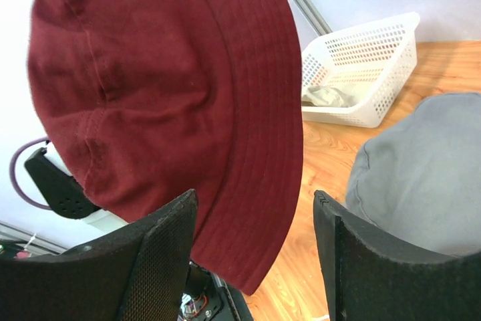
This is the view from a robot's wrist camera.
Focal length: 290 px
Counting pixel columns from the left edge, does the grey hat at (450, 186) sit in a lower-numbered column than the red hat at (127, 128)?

no

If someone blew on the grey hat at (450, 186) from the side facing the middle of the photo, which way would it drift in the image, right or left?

right

